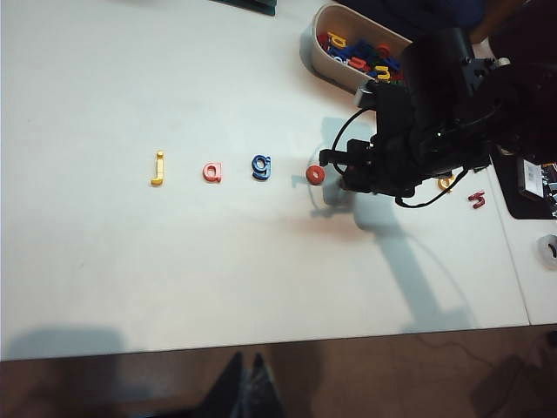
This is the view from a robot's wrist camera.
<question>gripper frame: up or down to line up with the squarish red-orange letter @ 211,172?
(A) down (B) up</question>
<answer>(A)</answer>
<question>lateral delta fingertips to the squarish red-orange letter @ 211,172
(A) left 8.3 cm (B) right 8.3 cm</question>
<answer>(A)</answer>
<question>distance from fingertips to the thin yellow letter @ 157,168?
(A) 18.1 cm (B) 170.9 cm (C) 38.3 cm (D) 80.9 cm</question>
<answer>(C)</answer>
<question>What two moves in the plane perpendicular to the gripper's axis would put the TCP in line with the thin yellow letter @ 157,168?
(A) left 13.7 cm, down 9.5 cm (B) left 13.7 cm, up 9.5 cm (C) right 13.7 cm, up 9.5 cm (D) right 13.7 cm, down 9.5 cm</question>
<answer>(A)</answer>
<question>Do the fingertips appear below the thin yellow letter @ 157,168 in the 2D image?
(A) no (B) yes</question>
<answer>(B)</answer>
